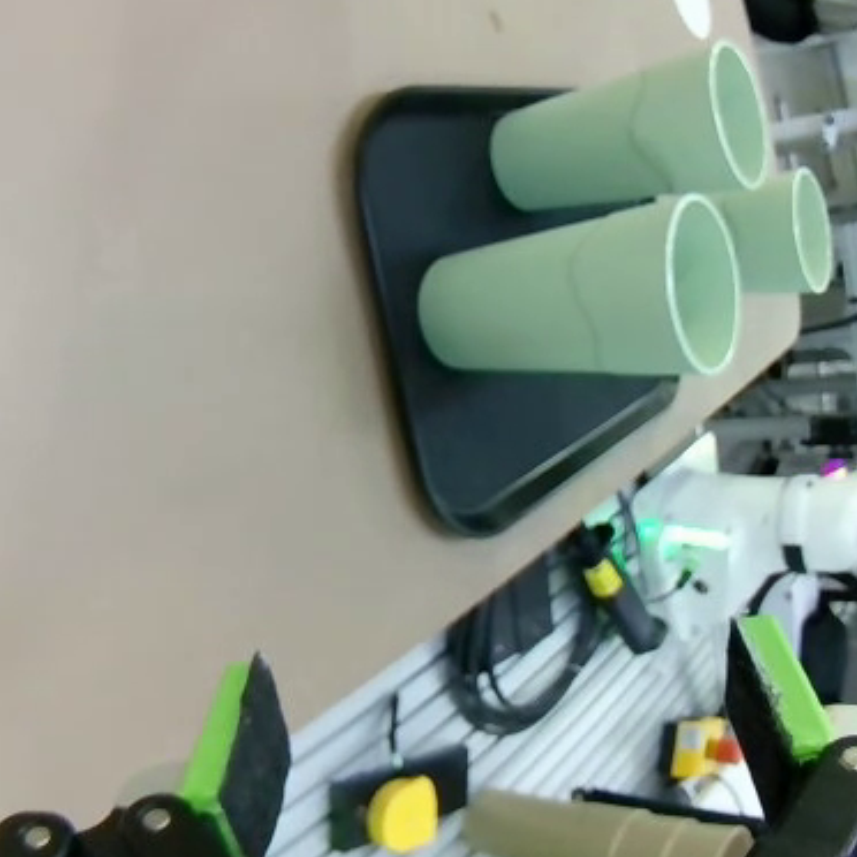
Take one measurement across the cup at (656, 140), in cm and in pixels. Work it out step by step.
Real size ≈ 17.2 cm
Endpoints: (502, 192), (760, 106)
Size in the image = √((760 - 502)² + (192 - 106)²) = 272 px
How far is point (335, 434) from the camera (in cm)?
41.6
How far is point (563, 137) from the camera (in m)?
0.488
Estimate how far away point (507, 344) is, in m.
0.430
